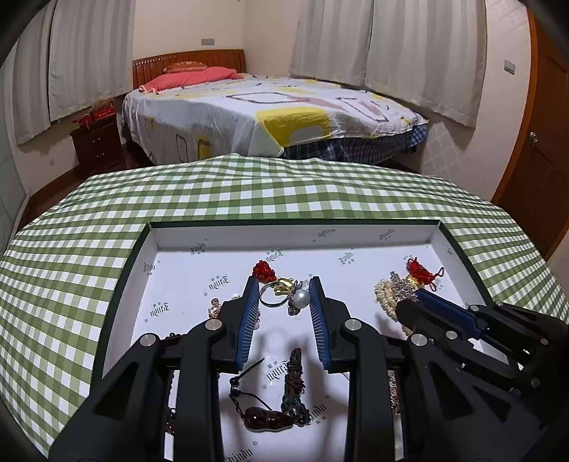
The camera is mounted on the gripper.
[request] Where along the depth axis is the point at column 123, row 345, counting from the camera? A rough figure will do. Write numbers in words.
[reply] one hundred fourteen millimetres
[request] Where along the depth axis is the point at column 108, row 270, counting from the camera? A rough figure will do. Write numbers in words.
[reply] one hundred seventy-two millimetres
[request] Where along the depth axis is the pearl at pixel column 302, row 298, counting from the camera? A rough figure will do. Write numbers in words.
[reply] one hundred eighteen millimetres
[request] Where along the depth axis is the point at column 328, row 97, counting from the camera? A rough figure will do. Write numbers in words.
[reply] seven hundred seventy-two millimetres
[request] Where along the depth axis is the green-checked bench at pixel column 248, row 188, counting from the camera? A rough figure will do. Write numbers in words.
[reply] two hundred eighty-six millimetres
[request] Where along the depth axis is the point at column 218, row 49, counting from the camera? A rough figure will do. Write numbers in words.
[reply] one thousand seven hundred seventy-five millimetres
